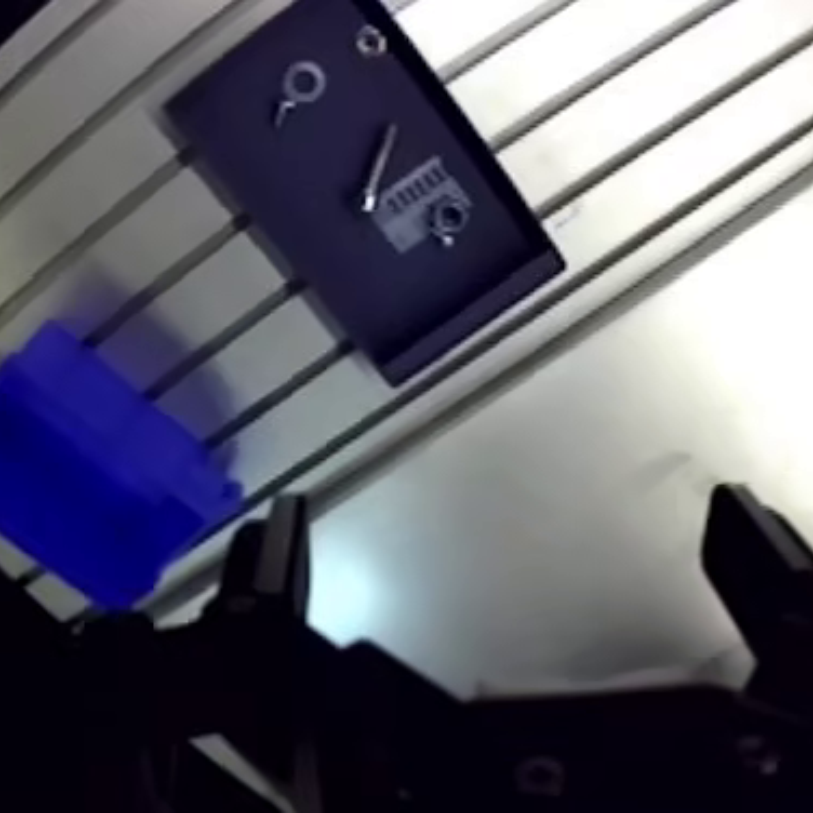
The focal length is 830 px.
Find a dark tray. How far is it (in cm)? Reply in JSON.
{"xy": [416, 305], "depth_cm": 49.1}
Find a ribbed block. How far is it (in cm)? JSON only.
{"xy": [429, 212], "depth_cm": 46.5}
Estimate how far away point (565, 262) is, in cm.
45.9
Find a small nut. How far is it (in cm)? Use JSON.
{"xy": [372, 42], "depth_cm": 42.0}
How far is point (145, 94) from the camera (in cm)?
42.9
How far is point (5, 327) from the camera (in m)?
0.486
